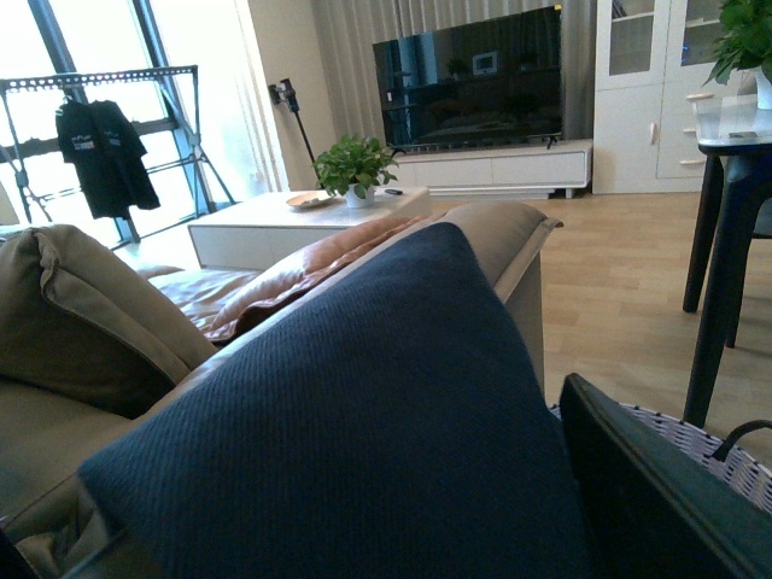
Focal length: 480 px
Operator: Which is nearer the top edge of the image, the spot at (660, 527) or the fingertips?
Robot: The fingertips are closer to the top edge than the spot at (660, 527).
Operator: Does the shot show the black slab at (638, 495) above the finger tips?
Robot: No.
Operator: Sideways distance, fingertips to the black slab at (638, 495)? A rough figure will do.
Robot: 0.03 m right, more or less.
